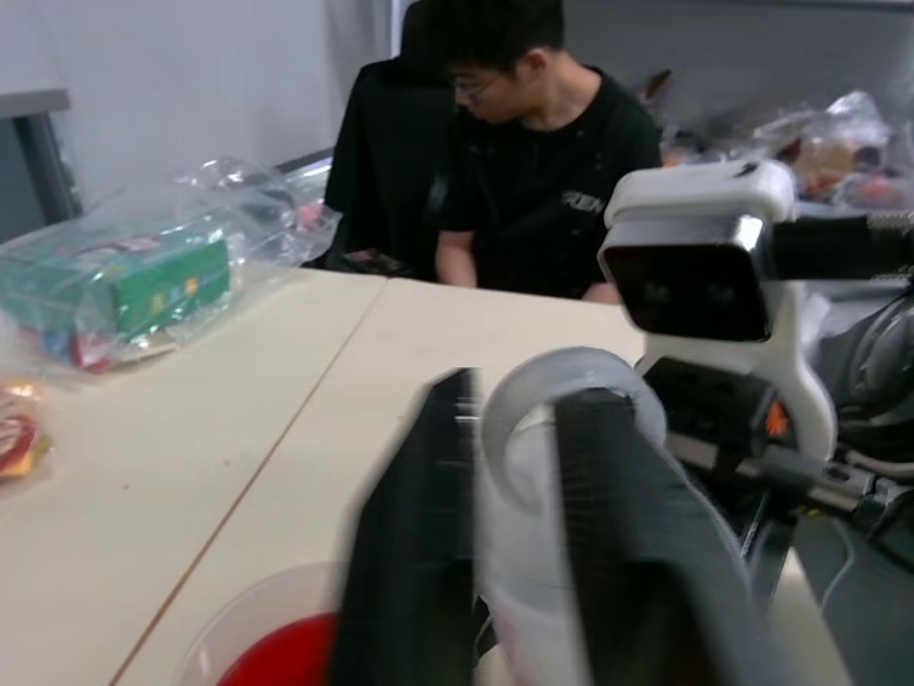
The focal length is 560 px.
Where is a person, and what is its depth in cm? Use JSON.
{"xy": [536, 157], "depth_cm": 90.4}
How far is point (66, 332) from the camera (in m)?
0.474
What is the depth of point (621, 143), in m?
0.879
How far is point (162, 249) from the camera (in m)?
0.518
